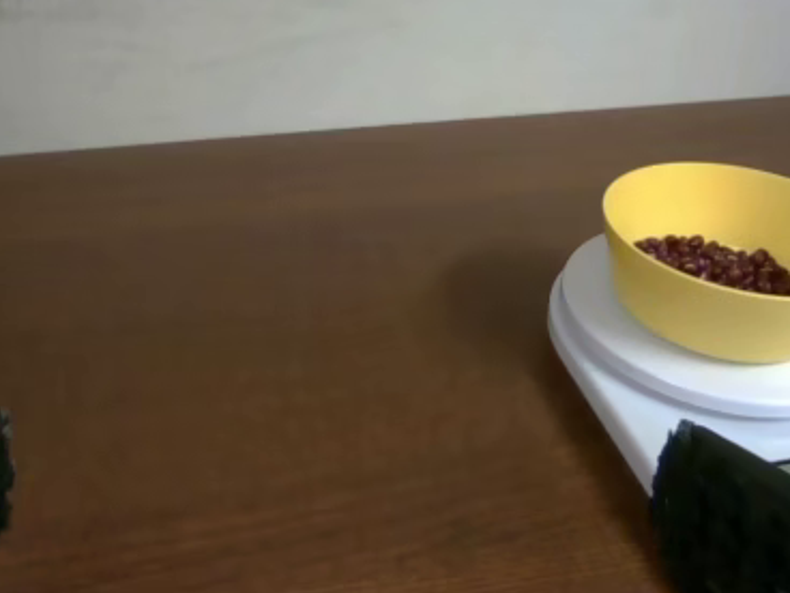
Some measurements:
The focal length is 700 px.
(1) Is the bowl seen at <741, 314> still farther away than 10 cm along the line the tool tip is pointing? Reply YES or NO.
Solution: YES
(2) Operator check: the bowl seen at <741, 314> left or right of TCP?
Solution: right
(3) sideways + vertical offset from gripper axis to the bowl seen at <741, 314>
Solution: right: 16.1 cm / down: 8.9 cm
